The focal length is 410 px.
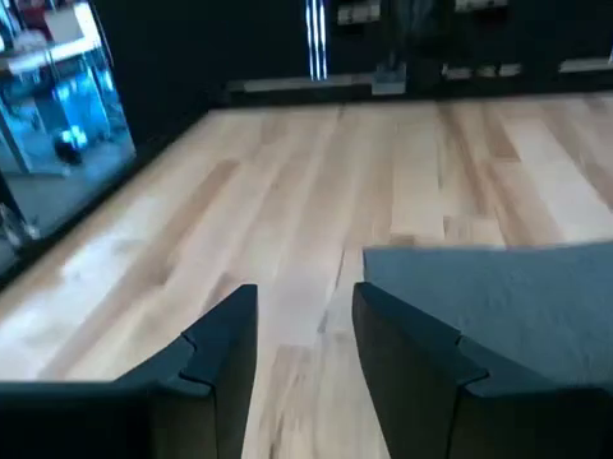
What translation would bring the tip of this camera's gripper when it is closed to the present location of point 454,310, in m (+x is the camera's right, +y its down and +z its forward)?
(0.078, 0.024, 0.119)

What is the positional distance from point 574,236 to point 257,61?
4.306 ft

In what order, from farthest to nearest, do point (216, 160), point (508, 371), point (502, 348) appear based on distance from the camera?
point (216, 160)
point (502, 348)
point (508, 371)

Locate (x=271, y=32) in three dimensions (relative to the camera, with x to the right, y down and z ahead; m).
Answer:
(-0.120, -0.662, 1.384)

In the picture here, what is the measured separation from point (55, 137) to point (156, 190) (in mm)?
3506

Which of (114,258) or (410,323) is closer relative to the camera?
(410,323)

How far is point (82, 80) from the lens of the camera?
3.265m

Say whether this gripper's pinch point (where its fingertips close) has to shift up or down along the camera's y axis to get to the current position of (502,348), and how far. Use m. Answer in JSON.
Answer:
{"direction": "down", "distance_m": 0.041}

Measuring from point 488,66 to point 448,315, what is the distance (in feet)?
1.902

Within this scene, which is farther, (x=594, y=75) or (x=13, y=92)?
(x=13, y=92)

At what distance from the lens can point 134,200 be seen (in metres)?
0.466

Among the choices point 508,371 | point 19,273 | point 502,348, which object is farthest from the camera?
point 19,273

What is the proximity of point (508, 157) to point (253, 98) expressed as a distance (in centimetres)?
44.4

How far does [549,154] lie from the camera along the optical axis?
468 millimetres

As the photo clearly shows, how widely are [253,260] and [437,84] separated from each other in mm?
476

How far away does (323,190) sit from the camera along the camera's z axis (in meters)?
0.444

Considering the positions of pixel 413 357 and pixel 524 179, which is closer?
pixel 413 357

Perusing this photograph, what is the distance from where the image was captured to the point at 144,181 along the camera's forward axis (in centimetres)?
50.6

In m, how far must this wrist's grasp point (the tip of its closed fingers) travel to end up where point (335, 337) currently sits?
0.170

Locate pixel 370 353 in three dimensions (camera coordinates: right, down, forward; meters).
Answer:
(0.014, 0.028, 0.093)

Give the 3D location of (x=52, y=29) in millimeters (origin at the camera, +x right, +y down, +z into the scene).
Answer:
(-2022, -1597, 3131)

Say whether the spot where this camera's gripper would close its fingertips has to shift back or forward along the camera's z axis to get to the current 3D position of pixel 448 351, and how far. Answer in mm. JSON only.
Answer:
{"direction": "back", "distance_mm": 39}

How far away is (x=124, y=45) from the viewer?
59.73 inches

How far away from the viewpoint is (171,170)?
0.530 m

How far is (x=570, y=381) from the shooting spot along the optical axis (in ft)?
0.674

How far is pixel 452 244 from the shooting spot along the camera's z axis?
348mm

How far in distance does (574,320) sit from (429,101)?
0.509 metres
